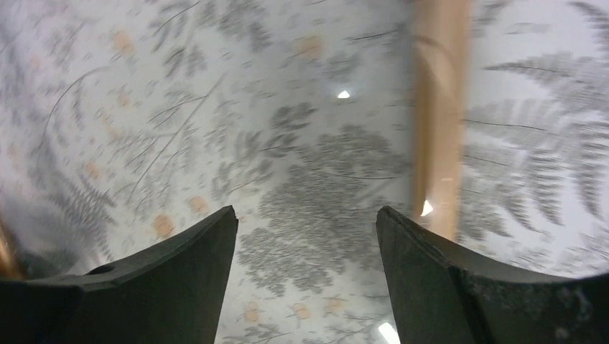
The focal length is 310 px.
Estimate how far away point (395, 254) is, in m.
0.120
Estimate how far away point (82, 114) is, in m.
0.252
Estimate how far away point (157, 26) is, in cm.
21.0
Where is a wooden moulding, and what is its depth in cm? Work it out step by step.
Position in the image: (442, 14)
Edges: (415, 119), (462, 120)
Span in pixels = √((462 - 415)² + (120 - 119)²) = 47 px
True span ≈ 2.5 cm
Depth = focal length × true span / span in pixels = 310 × 2.5 / 47 = 16.5 cm
